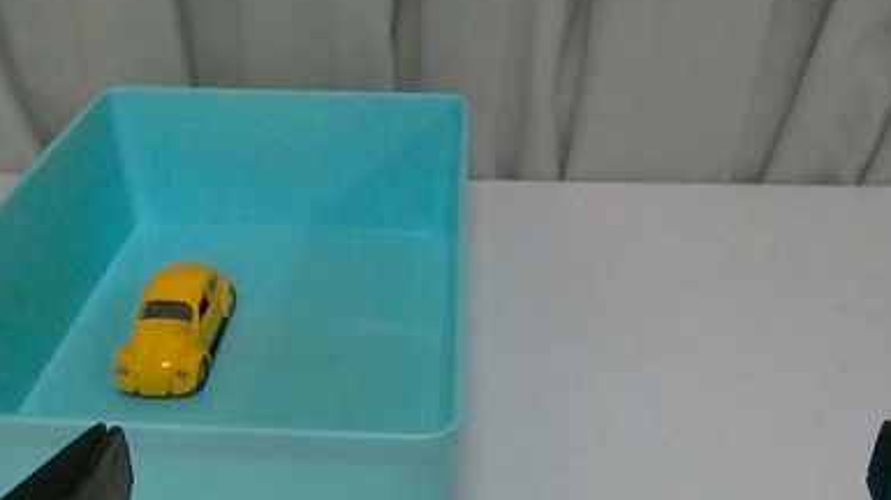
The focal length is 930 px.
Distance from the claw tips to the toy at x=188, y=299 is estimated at 40.4 centimetres.
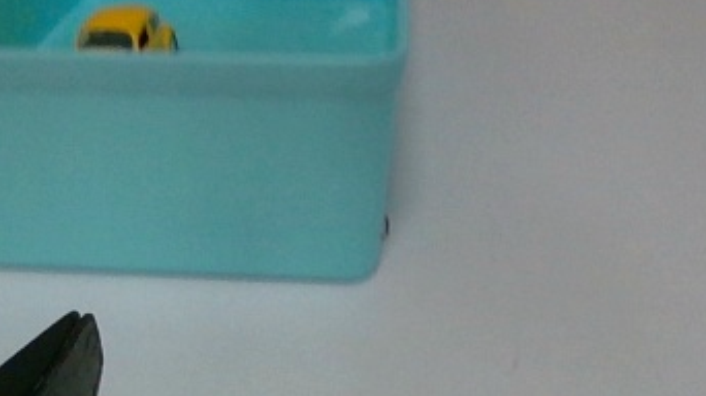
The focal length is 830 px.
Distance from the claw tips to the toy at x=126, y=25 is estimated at 42.9 centimetres.
